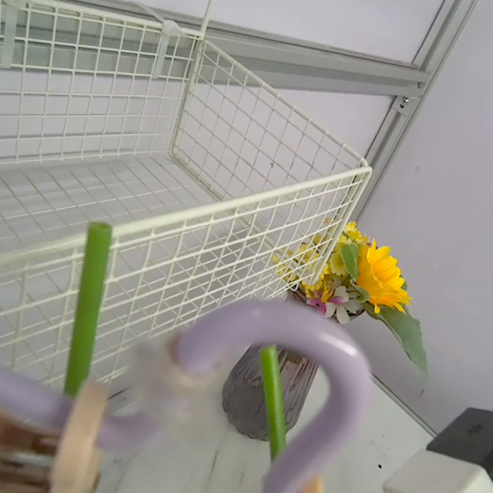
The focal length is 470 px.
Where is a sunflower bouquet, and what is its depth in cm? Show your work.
Location: (359, 284)
Edge pixels: (350, 319), (391, 255)
Span in pixels = sqrt((391 - 350)^2 + (319 - 255)^2) = 76 px
Actual span: about 7.3 cm
Depth = focal length * actual span / span in pixels = 470 * 7.3 / 76 = 45.1 cm
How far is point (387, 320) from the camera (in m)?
0.454
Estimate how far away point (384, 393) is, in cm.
75.6
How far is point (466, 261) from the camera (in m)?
0.701
